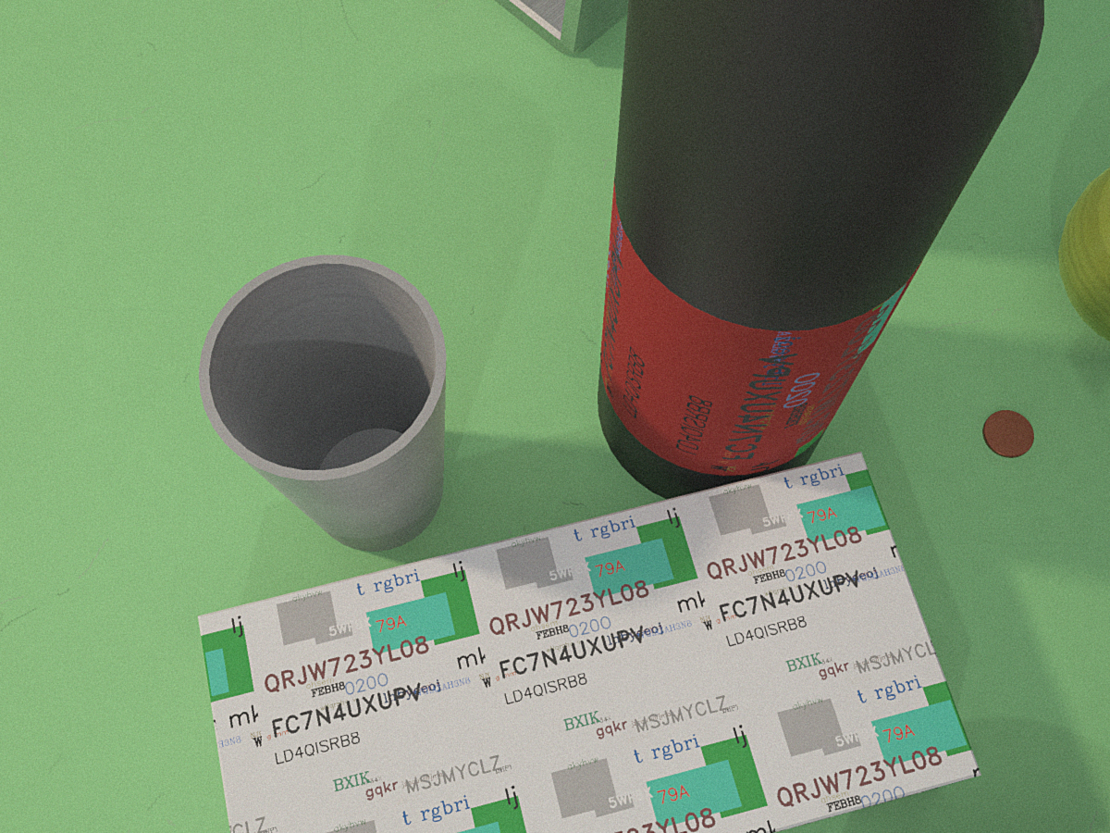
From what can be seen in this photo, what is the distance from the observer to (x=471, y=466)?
46.7 cm

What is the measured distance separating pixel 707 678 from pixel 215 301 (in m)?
0.249

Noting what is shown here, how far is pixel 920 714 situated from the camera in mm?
389

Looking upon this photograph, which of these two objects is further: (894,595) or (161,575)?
(161,575)

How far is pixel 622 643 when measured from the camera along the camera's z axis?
397 mm

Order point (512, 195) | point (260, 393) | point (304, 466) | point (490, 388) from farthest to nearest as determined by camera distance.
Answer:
point (512, 195), point (490, 388), point (304, 466), point (260, 393)

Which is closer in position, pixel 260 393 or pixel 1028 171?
pixel 260 393

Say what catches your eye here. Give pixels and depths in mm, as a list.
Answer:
- box (598,677): 393 mm
- cup (334,394): 438 mm

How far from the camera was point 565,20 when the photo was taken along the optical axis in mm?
513

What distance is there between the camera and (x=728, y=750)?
0.385 m

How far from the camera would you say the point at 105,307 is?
1.614ft

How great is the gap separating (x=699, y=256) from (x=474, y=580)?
0.514ft

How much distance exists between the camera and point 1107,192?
0.445m

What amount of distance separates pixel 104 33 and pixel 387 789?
1.183ft

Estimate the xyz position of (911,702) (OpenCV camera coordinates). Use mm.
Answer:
(114, 92, 390)

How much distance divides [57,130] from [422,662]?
294 millimetres

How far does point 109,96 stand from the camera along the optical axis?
53.0cm

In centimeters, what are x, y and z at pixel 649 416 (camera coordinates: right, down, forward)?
(3.1, 0.0, 40.1)
